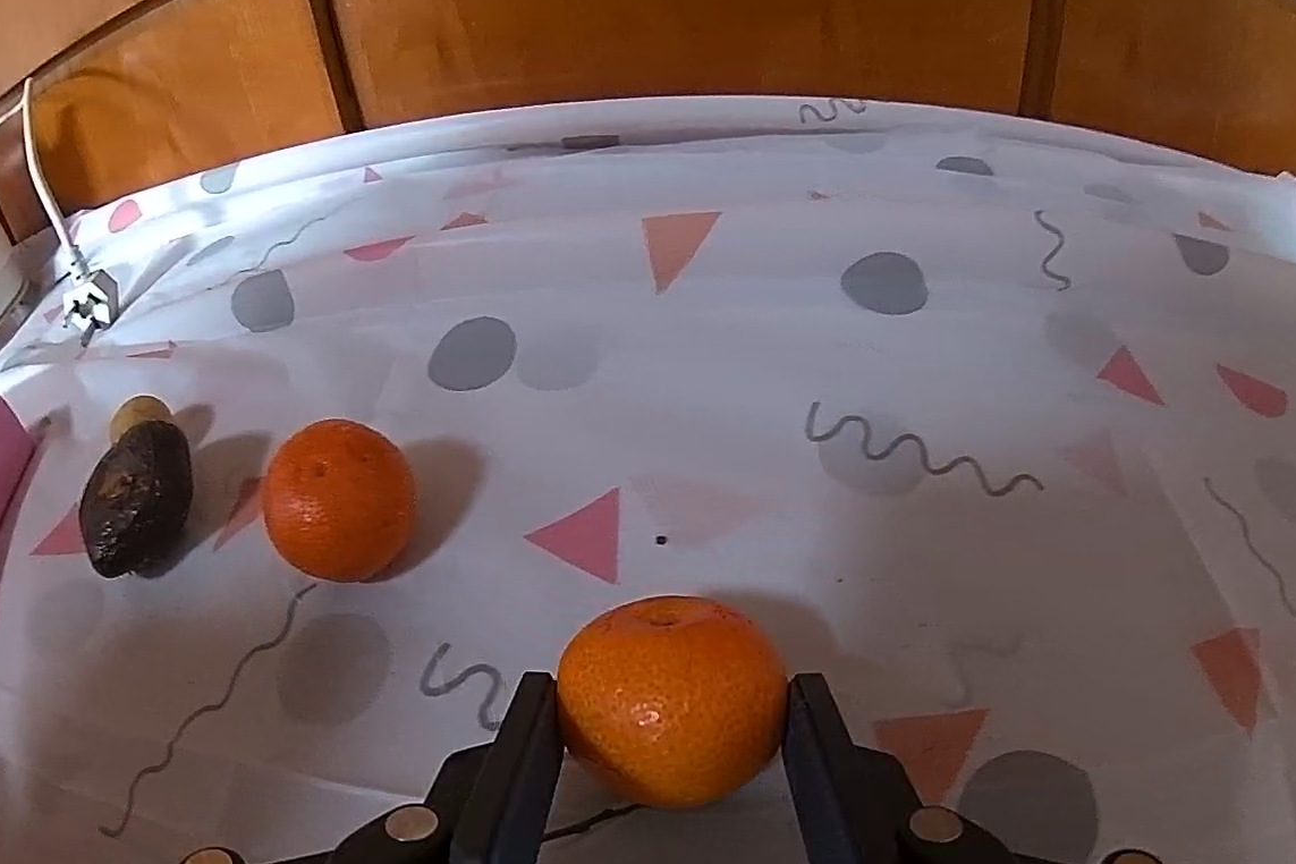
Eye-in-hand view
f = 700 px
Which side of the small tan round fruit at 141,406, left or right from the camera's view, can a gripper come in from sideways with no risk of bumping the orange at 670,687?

left

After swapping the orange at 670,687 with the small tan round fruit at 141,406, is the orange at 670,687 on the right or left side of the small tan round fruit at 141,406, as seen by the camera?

left

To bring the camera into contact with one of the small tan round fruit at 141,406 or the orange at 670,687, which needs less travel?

the orange

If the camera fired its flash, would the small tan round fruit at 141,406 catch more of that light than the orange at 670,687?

no

